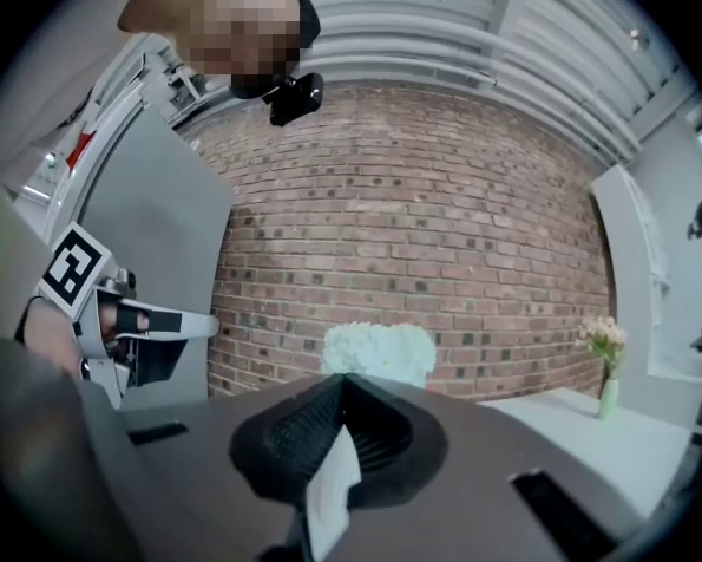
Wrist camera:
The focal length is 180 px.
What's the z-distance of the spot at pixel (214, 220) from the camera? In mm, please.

545

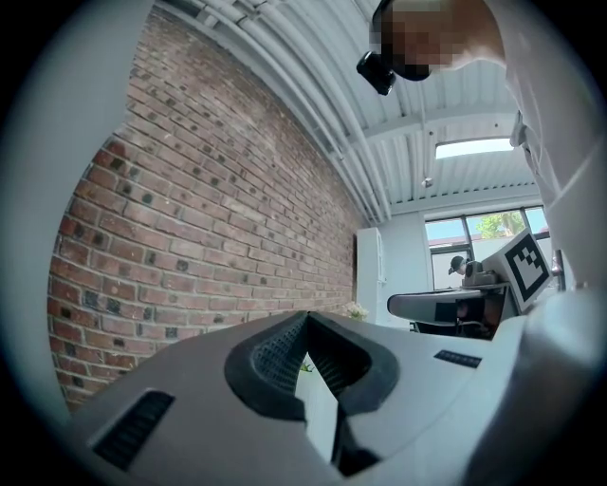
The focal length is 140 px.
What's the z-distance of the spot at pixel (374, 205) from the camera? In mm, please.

2268

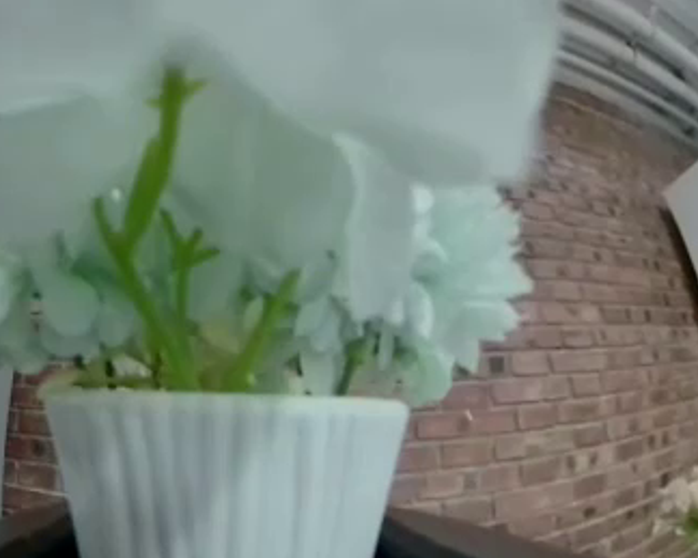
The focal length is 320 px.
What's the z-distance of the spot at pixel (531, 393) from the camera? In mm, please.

724

